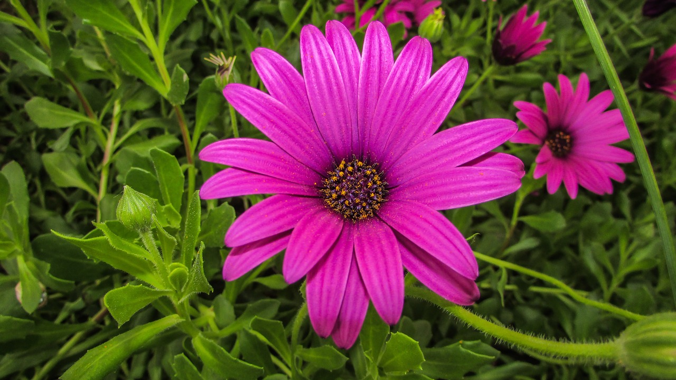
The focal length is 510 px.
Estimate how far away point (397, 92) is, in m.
0.107
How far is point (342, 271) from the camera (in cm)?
9.5
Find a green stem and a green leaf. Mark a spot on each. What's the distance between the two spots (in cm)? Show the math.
Green stem: pixel (519, 337), depth: about 10.1 cm
Green leaf: pixel (115, 257), depth: about 10.3 cm
Offset across the image: about 8.3 cm
Depth offset = 10.3 - 10.1 = 0.2 cm
Straight-line distance = sqrt(offset across the image^2 + depth offset^2) = sqrt(8.3^2 + 0.2^2) = 8.3 cm
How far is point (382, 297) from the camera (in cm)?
9.1
